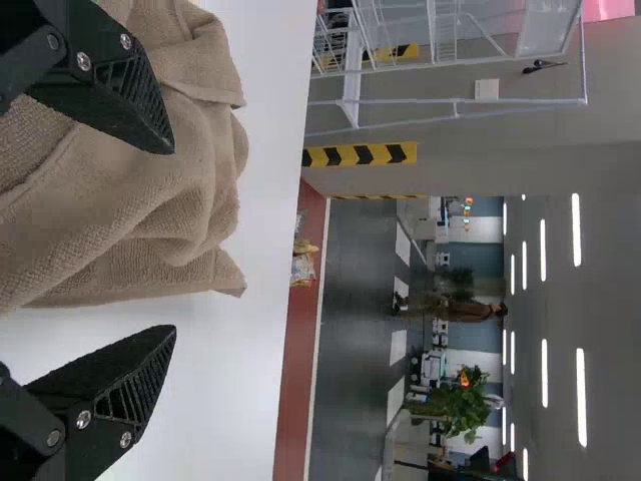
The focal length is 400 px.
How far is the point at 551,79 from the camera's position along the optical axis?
6.616ft

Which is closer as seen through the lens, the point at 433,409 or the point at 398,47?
the point at 398,47

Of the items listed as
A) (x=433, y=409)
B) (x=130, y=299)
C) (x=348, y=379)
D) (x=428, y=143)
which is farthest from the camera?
(x=433, y=409)

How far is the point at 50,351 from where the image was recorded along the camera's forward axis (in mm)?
241

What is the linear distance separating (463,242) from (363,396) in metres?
9.233

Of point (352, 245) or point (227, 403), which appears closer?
point (227, 403)

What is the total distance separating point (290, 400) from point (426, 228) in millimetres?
6566

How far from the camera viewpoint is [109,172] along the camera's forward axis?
228 mm

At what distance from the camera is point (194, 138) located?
255mm

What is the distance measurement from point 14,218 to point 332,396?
3.577 meters

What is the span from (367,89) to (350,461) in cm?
370.5

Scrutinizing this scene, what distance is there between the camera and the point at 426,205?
6.856 metres

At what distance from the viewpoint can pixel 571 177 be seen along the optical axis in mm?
2302

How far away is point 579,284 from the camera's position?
5669 mm

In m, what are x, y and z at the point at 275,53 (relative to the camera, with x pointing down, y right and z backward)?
(-0.249, -0.066, -0.528)

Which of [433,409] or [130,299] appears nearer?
[130,299]

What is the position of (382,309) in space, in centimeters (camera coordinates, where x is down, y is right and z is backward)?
(101.6, 81.3, -564.3)

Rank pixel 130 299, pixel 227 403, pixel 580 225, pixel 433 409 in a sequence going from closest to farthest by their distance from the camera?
pixel 130 299 < pixel 227 403 < pixel 580 225 < pixel 433 409

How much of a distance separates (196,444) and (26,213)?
274mm

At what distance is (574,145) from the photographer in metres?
1.929

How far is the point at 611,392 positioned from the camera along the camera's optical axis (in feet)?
14.458

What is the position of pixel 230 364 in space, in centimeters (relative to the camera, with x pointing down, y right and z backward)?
(13.9, -10.4, -43.3)

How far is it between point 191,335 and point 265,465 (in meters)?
0.250
